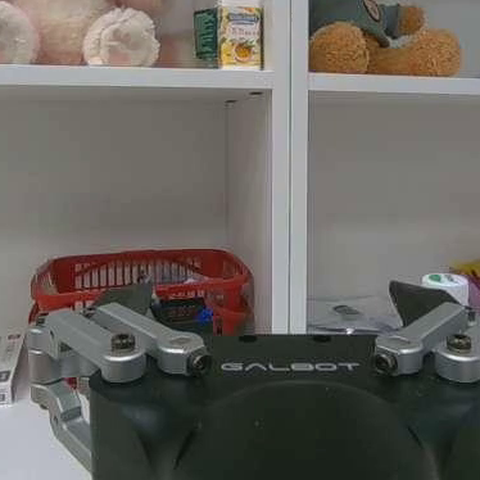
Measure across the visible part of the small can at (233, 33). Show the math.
Physical size ≈ 4.4 cm
Opposite edges: (218, 33), (261, 33)
Size in the image = 261 - 218 = 43 px
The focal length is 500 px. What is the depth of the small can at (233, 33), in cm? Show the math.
Distance from the camera = focal length * physical size / size in the image = 500 * 4.4 / 43 = 51.2 cm
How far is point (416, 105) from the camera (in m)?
0.800
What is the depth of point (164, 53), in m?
0.656
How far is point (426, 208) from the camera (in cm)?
82.5
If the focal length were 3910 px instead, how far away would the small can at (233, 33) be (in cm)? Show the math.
Distance from the camera = focal length * physical size / size in the image = 3910 * 4.4 / 43 = 400.1 cm
